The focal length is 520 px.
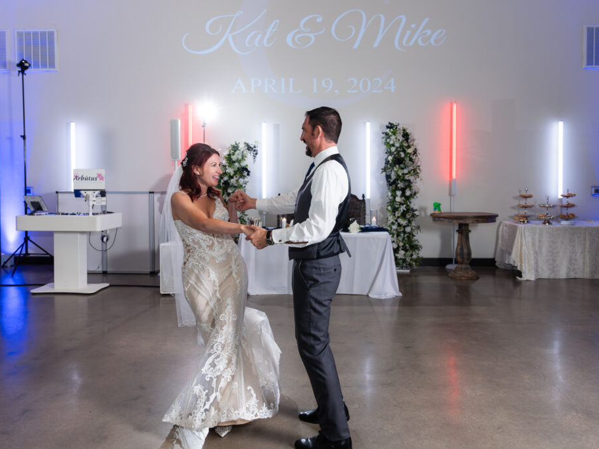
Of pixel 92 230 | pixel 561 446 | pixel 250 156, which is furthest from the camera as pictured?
pixel 250 156

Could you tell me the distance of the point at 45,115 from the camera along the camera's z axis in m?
8.87

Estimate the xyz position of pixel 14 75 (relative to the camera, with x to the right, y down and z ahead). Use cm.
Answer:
(-482, -252, 891)

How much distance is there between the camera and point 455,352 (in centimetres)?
425

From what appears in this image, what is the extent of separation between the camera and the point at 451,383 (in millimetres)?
3562

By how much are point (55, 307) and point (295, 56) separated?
211 inches

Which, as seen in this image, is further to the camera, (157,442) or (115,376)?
(115,376)

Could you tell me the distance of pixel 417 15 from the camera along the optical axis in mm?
8610

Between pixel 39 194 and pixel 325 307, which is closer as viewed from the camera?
pixel 325 307

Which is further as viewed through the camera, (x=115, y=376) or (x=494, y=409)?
(x=115, y=376)

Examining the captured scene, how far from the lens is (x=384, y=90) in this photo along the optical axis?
8689 mm

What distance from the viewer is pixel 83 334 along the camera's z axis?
4.81 m

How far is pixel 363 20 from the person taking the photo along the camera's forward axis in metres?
8.64

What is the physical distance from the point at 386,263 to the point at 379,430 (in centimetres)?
366

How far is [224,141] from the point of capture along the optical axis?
8.77m

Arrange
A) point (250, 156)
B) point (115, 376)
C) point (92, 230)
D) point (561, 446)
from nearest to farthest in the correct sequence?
point (561, 446), point (115, 376), point (92, 230), point (250, 156)

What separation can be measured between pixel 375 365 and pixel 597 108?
7026 millimetres

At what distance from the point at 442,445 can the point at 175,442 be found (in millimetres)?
1396

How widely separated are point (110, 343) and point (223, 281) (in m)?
2.05

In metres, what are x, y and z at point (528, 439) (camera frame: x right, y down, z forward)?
(1.22, 1.14, 2.75)

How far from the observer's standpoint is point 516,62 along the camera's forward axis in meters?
8.58

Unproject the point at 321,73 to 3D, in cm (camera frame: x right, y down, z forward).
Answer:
(36, -253, 871)

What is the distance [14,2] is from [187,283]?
27.1 feet
